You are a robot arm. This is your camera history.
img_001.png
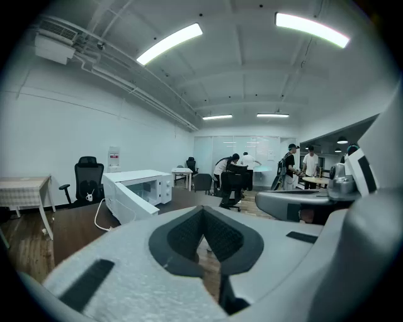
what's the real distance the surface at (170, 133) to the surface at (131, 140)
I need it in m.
1.70 m

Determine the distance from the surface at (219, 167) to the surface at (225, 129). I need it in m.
2.92 m

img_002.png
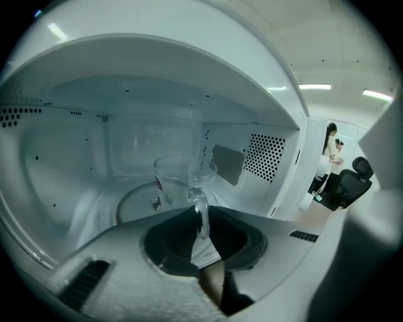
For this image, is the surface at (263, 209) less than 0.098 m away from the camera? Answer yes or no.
no

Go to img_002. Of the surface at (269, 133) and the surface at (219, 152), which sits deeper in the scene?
the surface at (219, 152)

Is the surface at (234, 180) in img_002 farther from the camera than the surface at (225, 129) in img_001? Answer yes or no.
no

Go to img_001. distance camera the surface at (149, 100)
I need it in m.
2.22 m

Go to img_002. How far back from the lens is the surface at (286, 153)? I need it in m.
0.10 m

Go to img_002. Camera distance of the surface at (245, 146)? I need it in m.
0.16 m

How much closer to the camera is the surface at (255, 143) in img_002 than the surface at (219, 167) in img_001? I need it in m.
2.18 m

